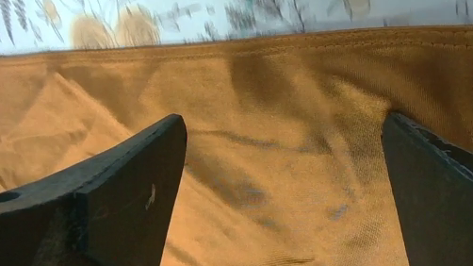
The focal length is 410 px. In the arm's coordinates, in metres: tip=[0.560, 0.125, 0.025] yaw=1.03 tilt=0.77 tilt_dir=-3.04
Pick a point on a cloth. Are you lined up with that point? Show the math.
Cloth: at (286, 223)
Spot straight below the gripper: (310, 104)
Gap right in the image ≈ -0.011 m
Gap up in the image ≈ -0.061 m
Image right, in the arm's axes = (cos(yaw), sin(yaw)) = (cos(1.03), sin(1.03)) = (0.515, 0.857)
Image up, in the arm's axes = (-sin(yaw), cos(yaw)) = (-0.857, 0.515)
Move = gap right · image right + gap up · image up = -0.011 · (0.515, 0.857) + (-0.061) · (-0.857, 0.515) = (0.047, -0.041) m
Target = tip + move = (0.560, 0.125) + (0.047, -0.041) = (0.607, 0.084) m
Distance to move = √(0.047² + (-0.041)²) = 0.062 m
Lined up (within 0.02 m)? 0.062 ≥ 0.02, so no
